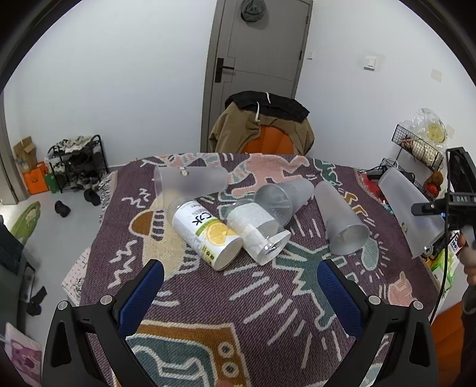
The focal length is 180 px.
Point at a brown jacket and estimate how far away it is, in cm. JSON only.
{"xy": [235, 128], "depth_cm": 98.6}
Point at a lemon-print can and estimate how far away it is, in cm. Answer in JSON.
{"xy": [214, 241], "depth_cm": 24.8}
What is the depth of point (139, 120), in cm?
137.5
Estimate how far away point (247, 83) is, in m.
1.407
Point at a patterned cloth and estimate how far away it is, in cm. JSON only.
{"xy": [248, 324], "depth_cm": 21.6}
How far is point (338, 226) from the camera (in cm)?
29.7
